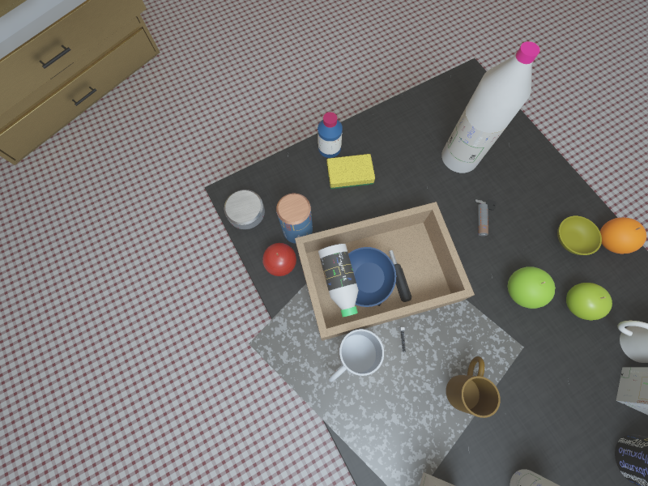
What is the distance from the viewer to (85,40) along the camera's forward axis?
1335 millimetres

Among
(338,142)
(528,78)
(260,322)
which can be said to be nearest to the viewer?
(528,78)

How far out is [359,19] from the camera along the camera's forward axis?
186.0 cm

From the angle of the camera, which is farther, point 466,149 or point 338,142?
point 338,142

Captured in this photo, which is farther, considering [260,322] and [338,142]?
[260,322]

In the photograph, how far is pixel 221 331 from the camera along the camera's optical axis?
53.39 inches

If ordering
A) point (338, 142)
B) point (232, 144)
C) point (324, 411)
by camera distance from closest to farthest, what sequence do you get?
1. point (324, 411)
2. point (338, 142)
3. point (232, 144)

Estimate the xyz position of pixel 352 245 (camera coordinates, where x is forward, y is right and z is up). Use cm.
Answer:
(78.6, 6.3, -0.4)

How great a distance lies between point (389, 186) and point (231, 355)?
888mm

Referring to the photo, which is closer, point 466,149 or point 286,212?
point 286,212

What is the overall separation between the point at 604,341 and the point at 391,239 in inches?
18.50

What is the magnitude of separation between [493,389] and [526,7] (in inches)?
82.41

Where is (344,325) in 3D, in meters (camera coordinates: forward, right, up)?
(0.660, 0.038, -0.151)

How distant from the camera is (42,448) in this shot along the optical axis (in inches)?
48.54

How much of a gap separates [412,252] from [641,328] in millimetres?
449

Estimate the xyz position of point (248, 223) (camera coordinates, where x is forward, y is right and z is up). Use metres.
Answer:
(0.774, -0.163, 0.041)

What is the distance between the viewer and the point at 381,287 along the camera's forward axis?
2.356ft

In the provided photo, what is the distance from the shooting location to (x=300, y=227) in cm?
69.9

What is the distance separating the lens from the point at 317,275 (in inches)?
30.07

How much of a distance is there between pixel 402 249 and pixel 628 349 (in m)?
0.474

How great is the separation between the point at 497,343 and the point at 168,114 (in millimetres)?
1645

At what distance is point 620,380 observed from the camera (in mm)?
697

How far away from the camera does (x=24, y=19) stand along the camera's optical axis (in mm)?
1393
